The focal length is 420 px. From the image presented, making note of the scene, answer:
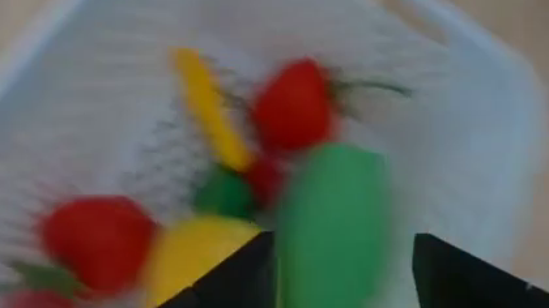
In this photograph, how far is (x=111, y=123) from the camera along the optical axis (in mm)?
201

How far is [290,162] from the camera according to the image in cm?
21.0

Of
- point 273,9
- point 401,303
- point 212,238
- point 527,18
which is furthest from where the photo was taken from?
point 527,18

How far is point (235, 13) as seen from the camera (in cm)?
23.2

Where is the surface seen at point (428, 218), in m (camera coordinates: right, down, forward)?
(0.084, 0.035, 0.225)

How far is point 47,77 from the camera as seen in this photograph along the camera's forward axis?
20.1 cm

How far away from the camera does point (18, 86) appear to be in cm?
19.7

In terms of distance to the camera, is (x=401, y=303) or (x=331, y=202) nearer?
(x=331, y=202)

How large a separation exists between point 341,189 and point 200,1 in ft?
0.412

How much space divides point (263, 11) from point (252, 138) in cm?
7.4

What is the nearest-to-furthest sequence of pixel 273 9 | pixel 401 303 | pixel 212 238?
pixel 212 238
pixel 401 303
pixel 273 9

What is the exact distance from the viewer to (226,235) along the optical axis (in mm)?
167

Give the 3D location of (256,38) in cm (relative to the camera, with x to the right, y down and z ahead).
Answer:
(-0.9, -6.1, 23.1)

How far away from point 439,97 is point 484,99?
0.083 ft

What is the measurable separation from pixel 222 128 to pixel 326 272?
8.4cm

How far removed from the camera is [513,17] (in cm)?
27.1

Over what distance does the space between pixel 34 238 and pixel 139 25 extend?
11.0 cm

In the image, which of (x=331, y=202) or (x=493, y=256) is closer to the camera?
(x=331, y=202)

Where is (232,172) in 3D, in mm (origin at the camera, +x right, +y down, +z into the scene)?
(-20, 9, 203)

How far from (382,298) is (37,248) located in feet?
0.519

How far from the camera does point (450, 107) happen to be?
245 mm

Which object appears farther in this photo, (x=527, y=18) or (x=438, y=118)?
(x=527, y=18)

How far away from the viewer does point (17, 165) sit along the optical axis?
0.615ft
